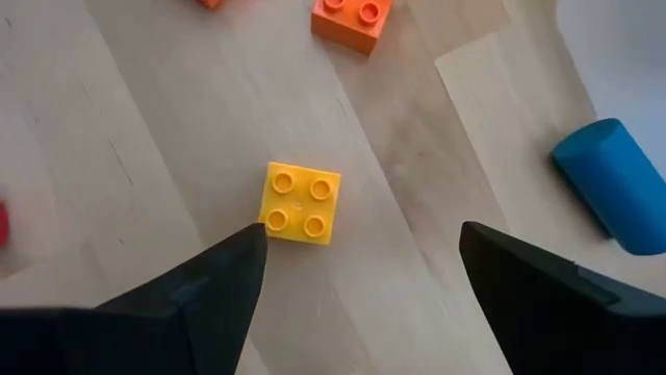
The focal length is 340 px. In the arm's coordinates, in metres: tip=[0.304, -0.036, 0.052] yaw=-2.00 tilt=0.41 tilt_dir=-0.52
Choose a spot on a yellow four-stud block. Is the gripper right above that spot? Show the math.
Yellow four-stud block: at (302, 203)
Going straight down, the gripper lands at: (349, 231)
Error right in the image ≈ -0.023 m
Error up in the image ≈ 0.014 m
Image right, in the arm's axes = (cos(yaw), sin(yaw)) = (cos(-2.00), sin(-2.00)) = (-0.416, -0.909)
Image up, in the arm's axes = (-sin(yaw), cos(yaw)) = (0.909, -0.416)
Move = error right × image right + error up × image up = -0.023 × (-0.416, -0.909) + 0.014 × (0.909, -0.416) = (0.022, 0.015) m
Goal = tip + move = (0.304, -0.036) + (0.022, 0.015) = (0.326, -0.021) m
Distance to move = √(0.022² + 0.015²) = 0.027 m
Lined up (within 0.02 m)? 0.027 ≥ 0.02, so no
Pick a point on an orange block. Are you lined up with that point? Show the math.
Orange block: at (354, 21)
Going straight down, the gripper lands at: (349, 231)
Error right in the image ≈ 0.000 m
Error up in the image ≈ 0.094 m
Image right, in the arm's axes = (cos(yaw), sin(yaw)) = (cos(-2.00), sin(-2.00)) = (-0.416, -0.909)
Image up, in the arm's axes = (-sin(yaw), cos(yaw)) = (0.909, -0.416)
Move = error right × image right + error up × image up = 0.000 × (-0.416, -0.909) + 0.094 × (0.909, -0.416) = (0.085, -0.039) m
Goal = tip + move = (0.304, -0.036) + (0.085, -0.039) = (0.389, -0.075) m
Distance to move = √(0.085² + (-0.039)²) = 0.094 m
Lined up (within 0.02 m)? 0.094 ≥ 0.02, so no
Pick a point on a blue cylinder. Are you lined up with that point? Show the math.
Blue cylinder: at (614, 182)
Going straight down, the gripper lands at: (349, 231)
Error right in the image ≈ 0.120 m
Error up in the image ≈ 0.023 m
Image right, in the arm's axes = (cos(yaw), sin(yaw)) = (cos(-2.00), sin(-2.00)) = (-0.416, -0.909)
Image up, in the arm's axes = (-sin(yaw), cos(yaw)) = (0.909, -0.416)
Move = error right × image right + error up × image up = 0.120 × (-0.416, -0.909) + 0.023 × (0.909, -0.416) = (-0.029, -0.119) m
Goal = tip + move = (0.304, -0.036) + (-0.029, -0.119) = (0.275, -0.155) m
Distance to move = √((-0.029)² + (-0.119)²) = 0.122 m
Lined up (within 0.02 m)? 0.122 ≥ 0.02, so no
